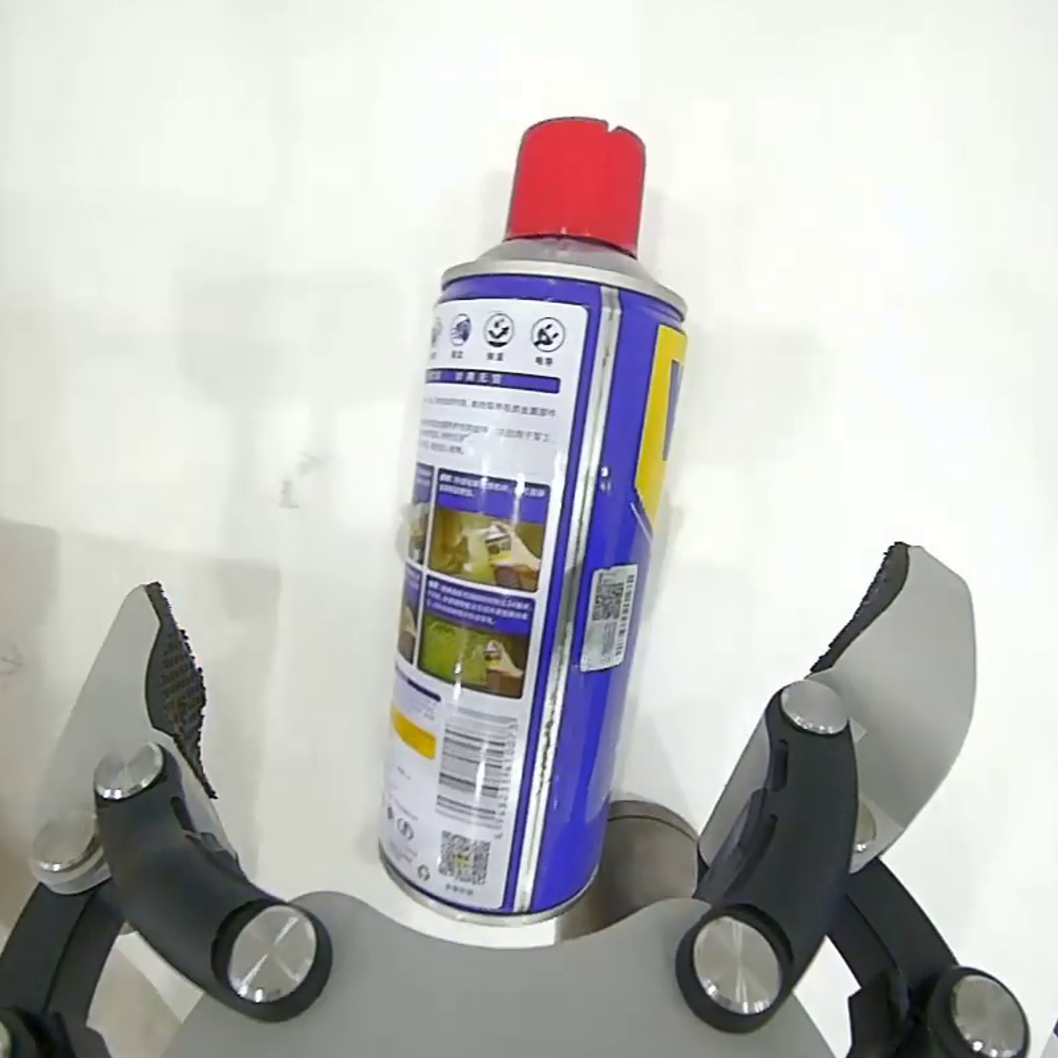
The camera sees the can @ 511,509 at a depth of 0.14 m.
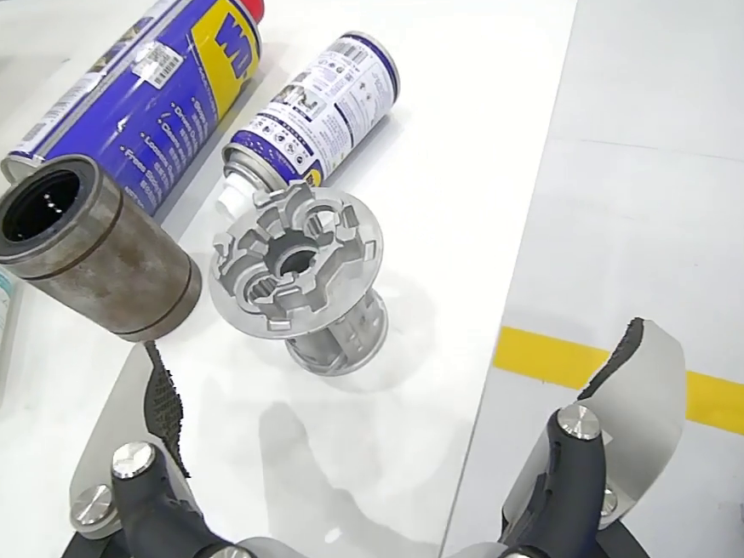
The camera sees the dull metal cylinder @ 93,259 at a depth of 0.15 m.
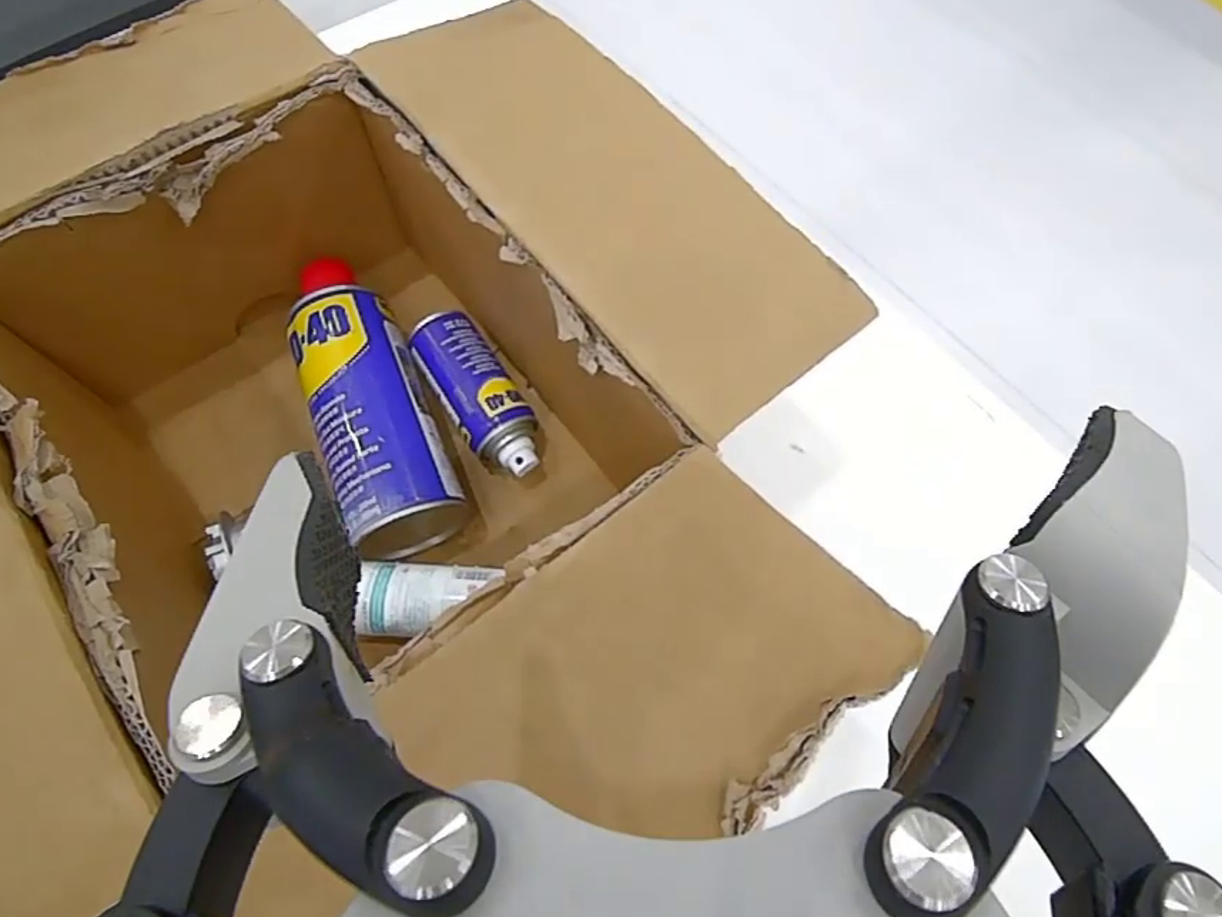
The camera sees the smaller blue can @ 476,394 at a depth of 0.42 m.
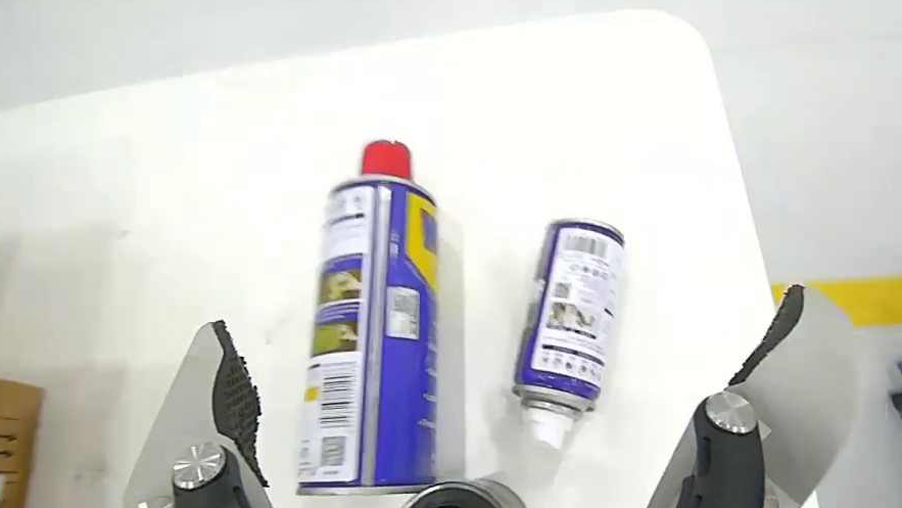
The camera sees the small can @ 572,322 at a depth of 0.24 m.
